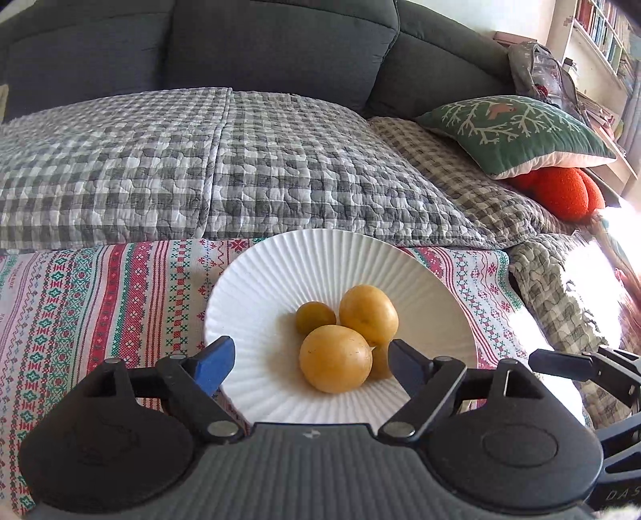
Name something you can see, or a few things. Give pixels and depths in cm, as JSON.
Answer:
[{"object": "checked quilt", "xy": [240, 160], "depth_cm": 32.1}, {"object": "white ribbed plate", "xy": [281, 256], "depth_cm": 25.5}, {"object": "green cushion", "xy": [517, 132], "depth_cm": 39.6}, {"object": "biggest fruit", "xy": [335, 358], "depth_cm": 18.7}, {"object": "orange cushion", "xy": [561, 192], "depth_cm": 42.2}]

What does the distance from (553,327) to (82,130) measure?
0.770 m

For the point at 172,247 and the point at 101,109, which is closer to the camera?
the point at 172,247

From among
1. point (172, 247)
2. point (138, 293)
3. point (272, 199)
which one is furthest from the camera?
point (272, 199)

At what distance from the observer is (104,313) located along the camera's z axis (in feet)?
0.686

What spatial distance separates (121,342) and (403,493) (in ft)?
0.746

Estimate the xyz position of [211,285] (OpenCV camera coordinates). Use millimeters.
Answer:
(-87, 10, 249)

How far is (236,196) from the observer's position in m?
0.301

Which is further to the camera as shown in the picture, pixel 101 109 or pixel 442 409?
pixel 101 109

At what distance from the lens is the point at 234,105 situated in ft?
1.731

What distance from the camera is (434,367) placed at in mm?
99

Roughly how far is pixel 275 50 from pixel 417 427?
77.4 centimetres

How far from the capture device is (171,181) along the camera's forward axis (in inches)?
10.91

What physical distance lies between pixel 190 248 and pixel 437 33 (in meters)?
0.909

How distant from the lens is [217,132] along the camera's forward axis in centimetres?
33.6

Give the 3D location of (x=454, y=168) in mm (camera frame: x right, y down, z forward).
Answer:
(271, -199, 494)

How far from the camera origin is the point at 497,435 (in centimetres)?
5.1

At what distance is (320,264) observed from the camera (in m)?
0.268
